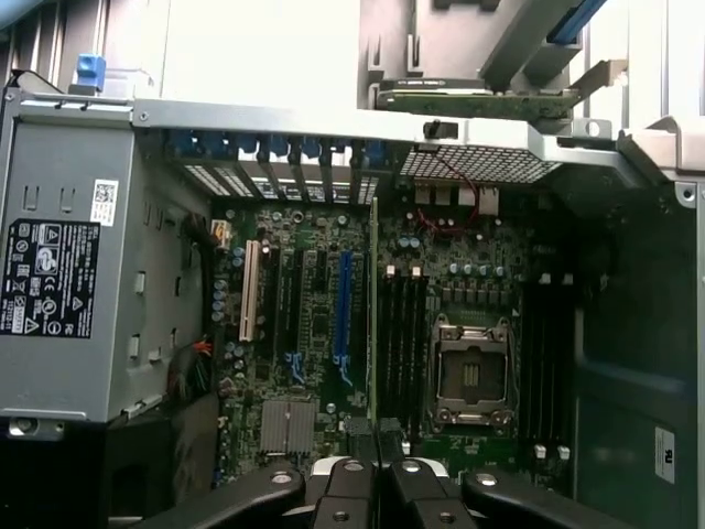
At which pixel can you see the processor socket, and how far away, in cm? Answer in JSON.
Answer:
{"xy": [473, 374], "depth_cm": 37.9}

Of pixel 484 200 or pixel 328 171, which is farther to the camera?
pixel 484 200

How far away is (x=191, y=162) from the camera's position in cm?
28.9

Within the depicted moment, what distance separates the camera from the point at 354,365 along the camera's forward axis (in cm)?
38.0

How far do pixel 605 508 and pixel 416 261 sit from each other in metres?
0.241

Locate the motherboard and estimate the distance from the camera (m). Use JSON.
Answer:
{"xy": [310, 365], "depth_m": 0.379}

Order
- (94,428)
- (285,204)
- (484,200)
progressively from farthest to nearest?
(285,204) > (484,200) > (94,428)

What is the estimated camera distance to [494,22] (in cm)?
42.1

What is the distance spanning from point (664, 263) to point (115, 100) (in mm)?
348

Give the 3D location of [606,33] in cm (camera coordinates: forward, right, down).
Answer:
(43.6, 25.9, -24.0)

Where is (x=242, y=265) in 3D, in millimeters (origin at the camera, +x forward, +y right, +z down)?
(384, -96, -4)

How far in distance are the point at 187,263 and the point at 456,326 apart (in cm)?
23.2

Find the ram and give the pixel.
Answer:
(375, 320)

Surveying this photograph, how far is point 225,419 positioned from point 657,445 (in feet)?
1.056

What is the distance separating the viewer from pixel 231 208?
389mm

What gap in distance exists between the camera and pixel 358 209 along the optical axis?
15.44 inches

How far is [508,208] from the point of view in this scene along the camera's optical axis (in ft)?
1.287

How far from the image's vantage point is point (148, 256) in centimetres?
27.2

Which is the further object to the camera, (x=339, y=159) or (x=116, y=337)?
(x=339, y=159)

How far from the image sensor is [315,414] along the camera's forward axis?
1.230ft
